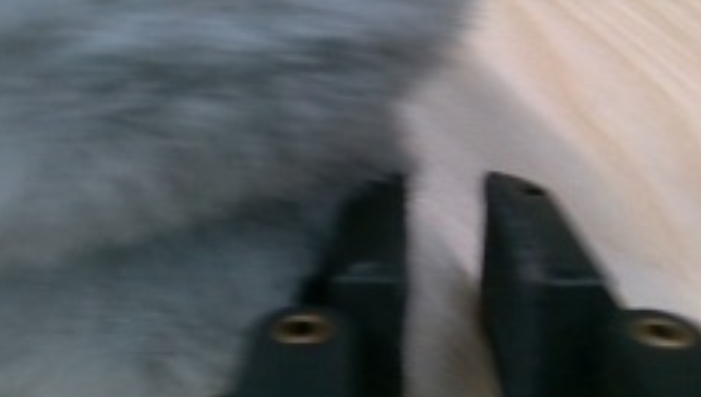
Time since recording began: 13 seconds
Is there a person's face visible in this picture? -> No, there isn't.
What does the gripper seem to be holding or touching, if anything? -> Possibly the fuzzy grey material
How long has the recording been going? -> 13 seconds
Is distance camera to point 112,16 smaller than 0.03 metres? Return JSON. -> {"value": false}
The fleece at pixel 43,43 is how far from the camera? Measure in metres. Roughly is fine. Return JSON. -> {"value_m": 0.06}
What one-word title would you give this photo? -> Softness
